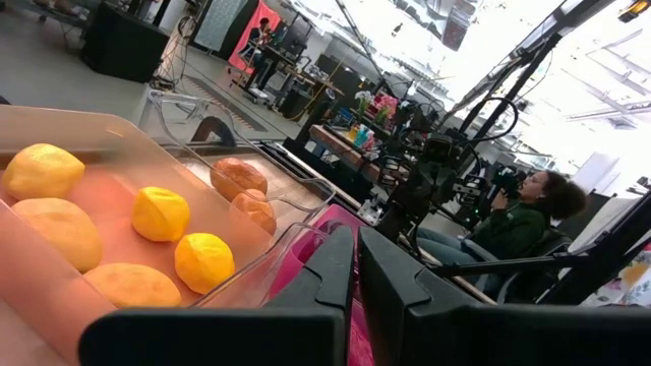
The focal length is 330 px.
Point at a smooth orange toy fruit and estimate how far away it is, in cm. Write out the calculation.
Pixel: (55, 217)
Opposite edges: (35, 199), (100, 258)
Size in pixels = √((100 - 35)² + (258 - 199)²) = 88 px
Physical size ≈ 6.1 cm
Depth = focal length · physical size / size in pixels = 330 · 6.1 / 88 = 22.9 cm
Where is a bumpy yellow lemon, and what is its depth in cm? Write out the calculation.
Pixel: (204, 263)
Opposite edges: (183, 280), (222, 241)
Size in pixels = √((222 - 183)² + (280 - 241)²) = 55 px
Physical size ≈ 5.0 cm
Depth = focal length · physical size / size in pixels = 330 · 5.0 / 55 = 30.0 cm
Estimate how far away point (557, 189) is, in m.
1.789
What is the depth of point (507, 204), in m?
1.917
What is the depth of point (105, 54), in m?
2.934
